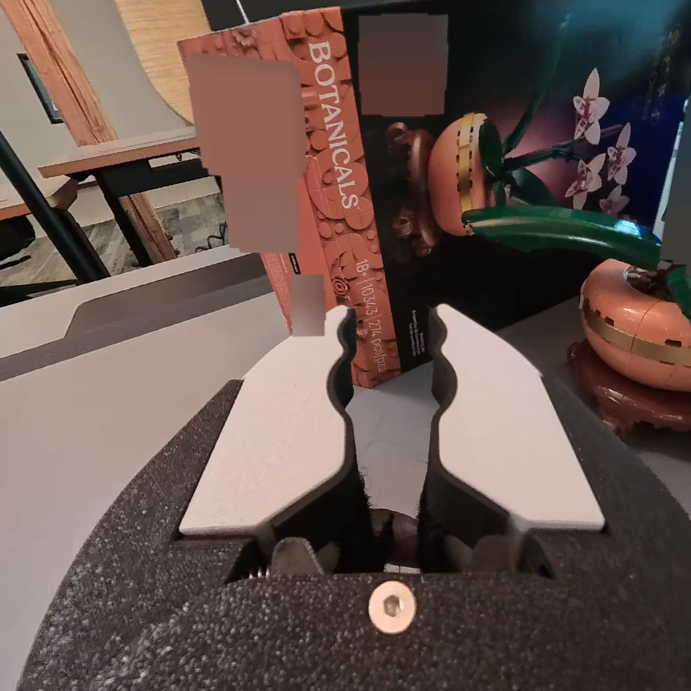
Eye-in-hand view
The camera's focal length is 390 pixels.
Q1. How far into the scene is the partly built pink pot at pixel (682,339), counting from the camera (metres)? Roughly is fine.
A1. Roughly 0.13 m.

Q2. Quick one: depth of the grey table at pixel (54,450) (metres)? Roughly is fine.
A2. Roughly 0.27 m.

Q3. Checking: how far is the point at (178,330) from my camera right now (metres)? Roughly is fine.
A3. Roughly 0.37 m.

Q4. Please tell me the depth of the upright set box at pixel (506,154) as seen from the camera. In metres, please. Roughly is fine.
A4. Roughly 0.20 m.

